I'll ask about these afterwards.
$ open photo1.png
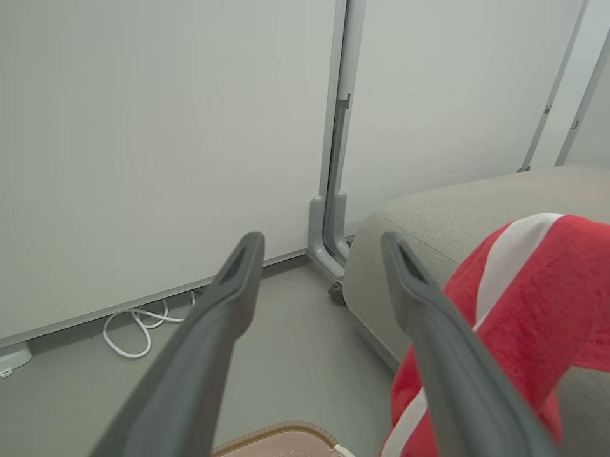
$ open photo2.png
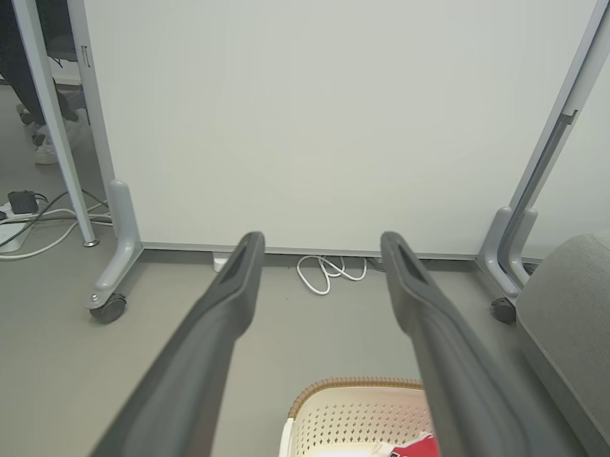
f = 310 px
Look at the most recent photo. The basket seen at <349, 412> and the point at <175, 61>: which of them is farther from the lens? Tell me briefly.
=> It would be the point at <175, 61>.
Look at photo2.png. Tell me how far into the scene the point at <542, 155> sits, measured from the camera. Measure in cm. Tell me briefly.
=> 70.4 cm or so.
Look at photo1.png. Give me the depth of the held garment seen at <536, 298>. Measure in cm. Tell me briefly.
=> Depth: 14.3 cm.
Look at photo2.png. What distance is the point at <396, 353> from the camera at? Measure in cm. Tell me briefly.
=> Estimated at 66.3 cm.
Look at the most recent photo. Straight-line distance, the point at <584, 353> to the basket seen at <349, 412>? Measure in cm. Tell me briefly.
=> Around 38.8 cm, point to point.
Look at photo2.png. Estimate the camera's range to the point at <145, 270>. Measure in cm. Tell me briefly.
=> Roughly 82.8 cm from the viewpoint.
